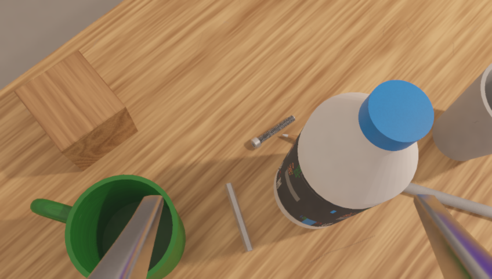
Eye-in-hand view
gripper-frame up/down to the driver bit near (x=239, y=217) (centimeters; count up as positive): -13
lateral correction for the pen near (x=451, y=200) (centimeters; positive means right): 15
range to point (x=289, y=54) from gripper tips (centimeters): 26
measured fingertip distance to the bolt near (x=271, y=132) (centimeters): 20
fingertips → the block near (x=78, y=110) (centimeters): 20
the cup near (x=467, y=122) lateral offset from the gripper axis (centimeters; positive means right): 15
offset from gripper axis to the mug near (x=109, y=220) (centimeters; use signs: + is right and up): (-12, -12)
